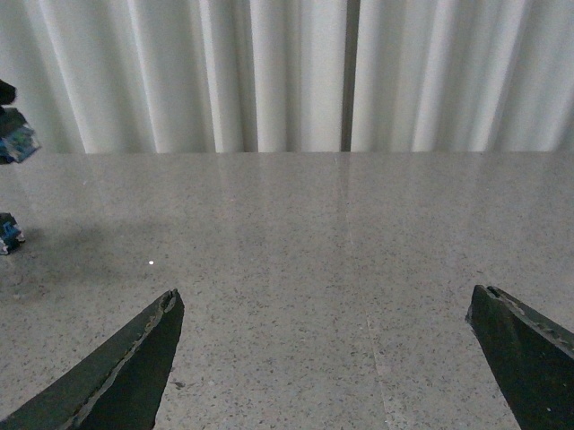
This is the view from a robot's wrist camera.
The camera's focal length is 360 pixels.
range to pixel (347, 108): 67.5 cm
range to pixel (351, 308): 32.4 cm
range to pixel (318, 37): 59.7 cm
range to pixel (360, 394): 25.1 cm
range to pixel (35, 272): 37.1 cm
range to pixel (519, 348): 8.2 cm
